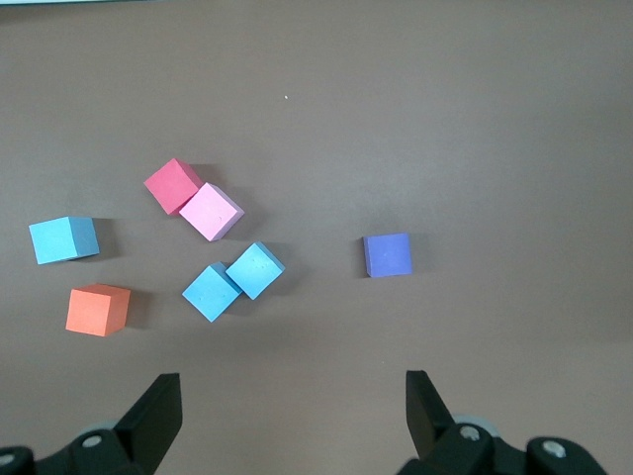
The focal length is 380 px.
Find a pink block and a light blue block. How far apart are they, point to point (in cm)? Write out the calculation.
Pink block: at (212, 212), depth ≈ 55.4 cm
Light blue block: at (212, 292), depth ≈ 55.8 cm
Difference in the image plane ≈ 11.7 cm
Depth difference = 55.8 − 55.4 = 0.4 cm
Total distance = √(difference in the image plane² + depth difference²) = √(11.7² + 0.4²) = 11.7 cm
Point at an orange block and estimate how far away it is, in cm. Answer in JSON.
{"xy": [97, 309], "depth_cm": 56.1}
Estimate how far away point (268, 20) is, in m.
0.602
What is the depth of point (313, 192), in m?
0.612
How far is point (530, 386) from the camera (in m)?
0.620
